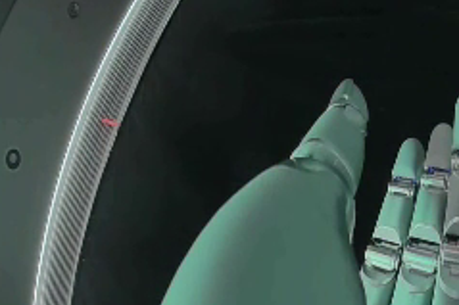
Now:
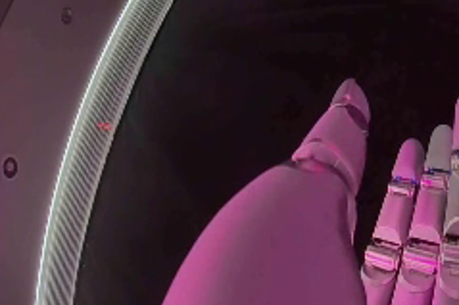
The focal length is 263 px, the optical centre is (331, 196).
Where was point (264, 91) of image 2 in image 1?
[268, 95]
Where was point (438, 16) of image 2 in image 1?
[442, 29]
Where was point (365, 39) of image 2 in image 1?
[369, 49]
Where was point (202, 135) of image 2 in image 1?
[206, 136]
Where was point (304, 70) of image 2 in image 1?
[308, 76]
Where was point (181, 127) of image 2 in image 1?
[185, 127]
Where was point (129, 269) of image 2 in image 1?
[129, 265]
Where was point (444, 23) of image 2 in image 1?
[447, 37]
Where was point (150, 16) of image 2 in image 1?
[156, 14]
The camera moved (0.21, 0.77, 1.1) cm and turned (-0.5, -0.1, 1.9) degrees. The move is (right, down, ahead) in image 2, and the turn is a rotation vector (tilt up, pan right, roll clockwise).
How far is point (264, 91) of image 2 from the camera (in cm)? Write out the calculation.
In image 1: (268, 95)
Lens distortion: too large to triangulate
Depth ≈ 69.2 cm
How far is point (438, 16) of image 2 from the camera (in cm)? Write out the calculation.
In image 1: (442, 29)
Lens distortion: too large to triangulate
Depth ≈ 56.6 cm
